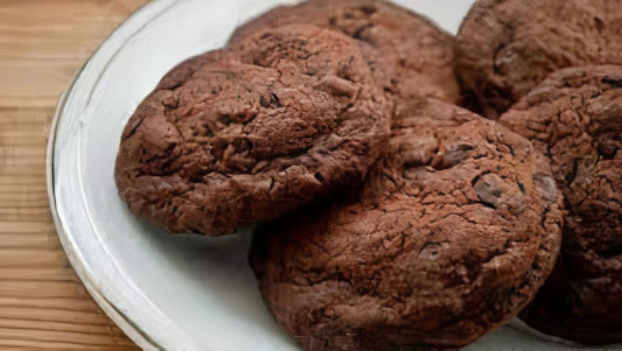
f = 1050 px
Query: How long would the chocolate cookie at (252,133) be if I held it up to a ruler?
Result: Roughly 8.2 centimeters
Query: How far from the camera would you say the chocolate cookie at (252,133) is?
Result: Roughly 30.1 centimeters
